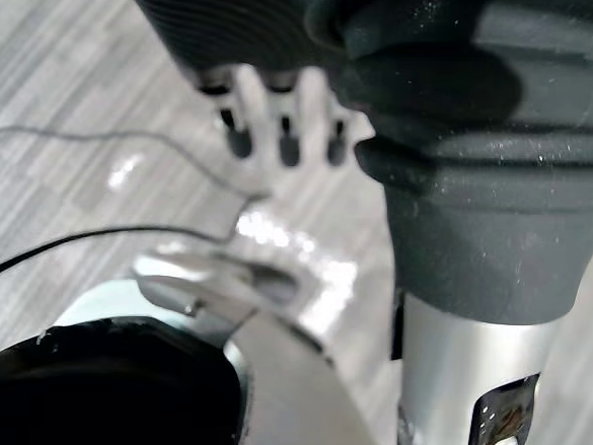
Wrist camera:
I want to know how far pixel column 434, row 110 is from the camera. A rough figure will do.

I'd estimate 61 millimetres.

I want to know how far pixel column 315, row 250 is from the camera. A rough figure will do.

I'd estimate 589 millimetres.

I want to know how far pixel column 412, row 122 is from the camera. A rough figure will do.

I'd estimate 66 millimetres.

